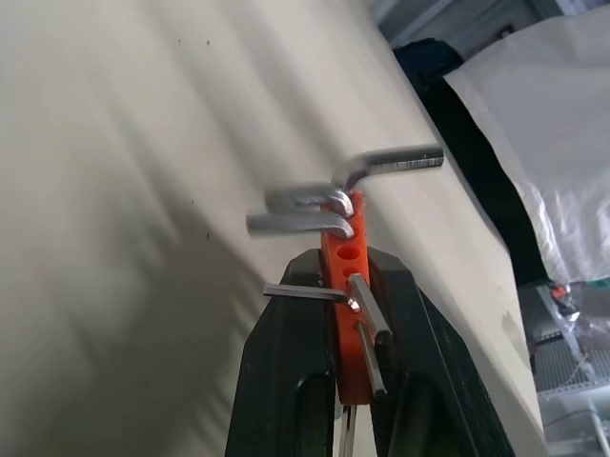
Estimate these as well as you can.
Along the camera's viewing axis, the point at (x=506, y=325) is 361mm out.
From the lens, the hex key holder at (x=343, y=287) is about 75mm away.
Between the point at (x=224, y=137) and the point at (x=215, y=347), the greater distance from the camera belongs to the point at (x=224, y=137).
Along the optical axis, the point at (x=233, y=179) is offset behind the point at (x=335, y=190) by 43mm.
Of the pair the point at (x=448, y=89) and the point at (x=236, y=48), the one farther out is the point at (x=448, y=89).
